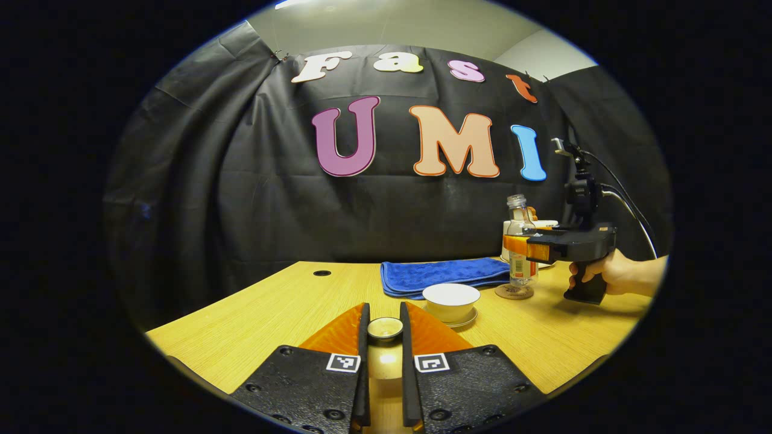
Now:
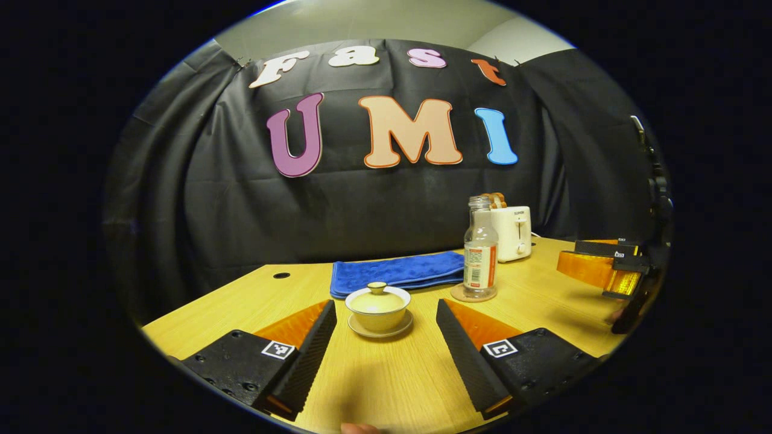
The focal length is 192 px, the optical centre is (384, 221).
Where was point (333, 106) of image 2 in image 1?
[385, 112]
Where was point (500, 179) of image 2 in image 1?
[530, 194]
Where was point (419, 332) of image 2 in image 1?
[481, 323]
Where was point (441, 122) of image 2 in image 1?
[483, 136]
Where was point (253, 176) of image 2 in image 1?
[295, 171]
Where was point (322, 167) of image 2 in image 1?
[371, 170]
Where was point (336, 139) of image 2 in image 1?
[385, 144]
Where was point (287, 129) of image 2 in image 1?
[336, 129]
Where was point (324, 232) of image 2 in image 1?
[366, 233]
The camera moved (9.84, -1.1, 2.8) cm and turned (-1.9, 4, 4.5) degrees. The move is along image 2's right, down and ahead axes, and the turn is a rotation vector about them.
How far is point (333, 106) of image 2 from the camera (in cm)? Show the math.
In image 1: (385, 112)
Lens distortion: too large to triangulate
Depth by eye ≈ 56.3 cm
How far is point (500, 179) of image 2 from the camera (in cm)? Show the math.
In image 1: (530, 194)
Lens distortion: too large to triangulate
Depth by eye ≈ 62.9 cm
